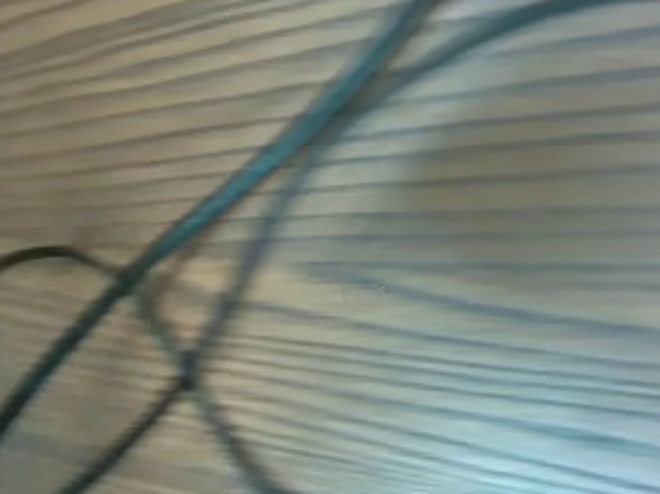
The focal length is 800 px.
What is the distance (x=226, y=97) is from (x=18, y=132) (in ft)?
0.254

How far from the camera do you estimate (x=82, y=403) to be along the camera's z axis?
27.1 cm

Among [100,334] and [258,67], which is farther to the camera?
[100,334]

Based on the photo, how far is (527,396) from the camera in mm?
218

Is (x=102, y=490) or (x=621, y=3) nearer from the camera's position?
(x=621, y=3)

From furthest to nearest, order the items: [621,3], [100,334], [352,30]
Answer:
[100,334] > [352,30] > [621,3]

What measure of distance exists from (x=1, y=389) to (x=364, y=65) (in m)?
0.179

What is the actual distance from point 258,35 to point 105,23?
0.165 feet

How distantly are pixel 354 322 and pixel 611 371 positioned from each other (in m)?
0.067

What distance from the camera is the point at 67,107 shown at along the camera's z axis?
9.64 inches

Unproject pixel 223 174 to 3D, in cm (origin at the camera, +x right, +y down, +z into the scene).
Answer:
(-3.1, -2.1, 23.2)

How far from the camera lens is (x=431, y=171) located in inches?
8.36

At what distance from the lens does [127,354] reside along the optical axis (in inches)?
10.22

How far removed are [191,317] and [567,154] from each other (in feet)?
0.387

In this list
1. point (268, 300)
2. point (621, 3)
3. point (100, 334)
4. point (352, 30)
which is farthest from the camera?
point (100, 334)

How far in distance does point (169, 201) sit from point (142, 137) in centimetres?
2.1

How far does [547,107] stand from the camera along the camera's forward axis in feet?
0.655

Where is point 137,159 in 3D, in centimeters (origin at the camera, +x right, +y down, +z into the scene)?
(-5.9, -2.7, 24.0)

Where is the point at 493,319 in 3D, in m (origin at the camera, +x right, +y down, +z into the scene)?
(0.041, 0.019, 0.216)

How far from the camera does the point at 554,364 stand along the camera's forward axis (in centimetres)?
21.4

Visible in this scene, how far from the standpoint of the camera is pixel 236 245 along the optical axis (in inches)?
9.30

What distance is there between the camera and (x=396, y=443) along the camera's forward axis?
234mm

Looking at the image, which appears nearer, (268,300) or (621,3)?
(621,3)
